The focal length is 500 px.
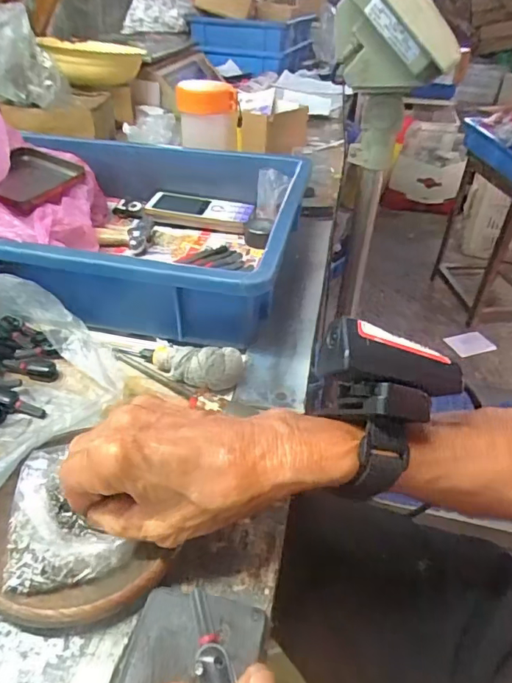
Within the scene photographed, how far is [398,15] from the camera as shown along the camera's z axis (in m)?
0.546

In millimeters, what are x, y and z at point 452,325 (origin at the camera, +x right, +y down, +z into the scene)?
(639, -51, 1635)

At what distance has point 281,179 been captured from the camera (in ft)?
1.809

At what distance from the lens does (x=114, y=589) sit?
0.806 feet

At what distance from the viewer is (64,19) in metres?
1.298

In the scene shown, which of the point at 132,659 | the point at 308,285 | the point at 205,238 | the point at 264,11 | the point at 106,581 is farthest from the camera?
the point at 264,11

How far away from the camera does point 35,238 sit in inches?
18.17

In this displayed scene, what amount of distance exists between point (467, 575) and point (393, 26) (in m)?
0.553

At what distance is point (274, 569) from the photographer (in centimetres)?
26.7

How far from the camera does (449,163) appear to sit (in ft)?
7.155

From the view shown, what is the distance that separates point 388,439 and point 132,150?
0.484 m

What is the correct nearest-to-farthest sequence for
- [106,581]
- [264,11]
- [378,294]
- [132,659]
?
[132,659] → [106,581] → [264,11] → [378,294]

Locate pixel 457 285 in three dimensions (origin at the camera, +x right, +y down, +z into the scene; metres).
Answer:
(0.707, -0.197, 1.764)

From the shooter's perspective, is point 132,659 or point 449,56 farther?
point 449,56

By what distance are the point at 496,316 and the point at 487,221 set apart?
452 millimetres

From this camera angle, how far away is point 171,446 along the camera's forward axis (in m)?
0.227

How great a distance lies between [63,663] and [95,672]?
1.5 cm

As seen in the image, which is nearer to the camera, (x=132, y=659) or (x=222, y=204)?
(x=132, y=659)

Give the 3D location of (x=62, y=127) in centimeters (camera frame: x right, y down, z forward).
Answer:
(-30.3, -33.5, 78.9)

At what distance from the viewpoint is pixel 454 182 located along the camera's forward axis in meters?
2.182

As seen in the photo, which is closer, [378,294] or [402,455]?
[402,455]

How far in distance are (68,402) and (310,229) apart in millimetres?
358

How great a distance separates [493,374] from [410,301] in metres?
0.413
